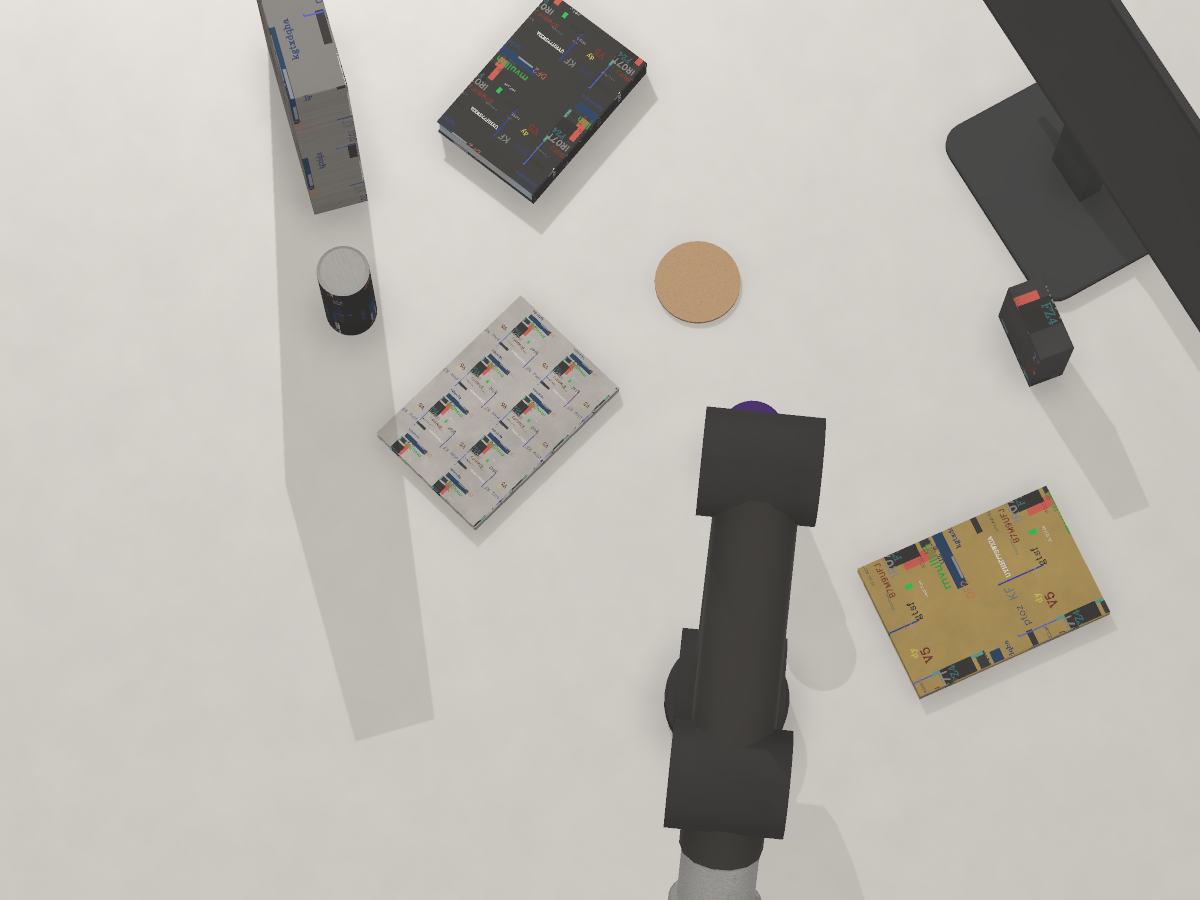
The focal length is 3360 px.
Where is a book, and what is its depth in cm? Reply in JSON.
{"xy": [542, 97], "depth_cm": 352.4}
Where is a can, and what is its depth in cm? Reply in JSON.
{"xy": [347, 290], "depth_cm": 335.1}
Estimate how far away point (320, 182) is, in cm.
343.4
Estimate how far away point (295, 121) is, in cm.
326.7
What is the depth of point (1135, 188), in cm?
329.9
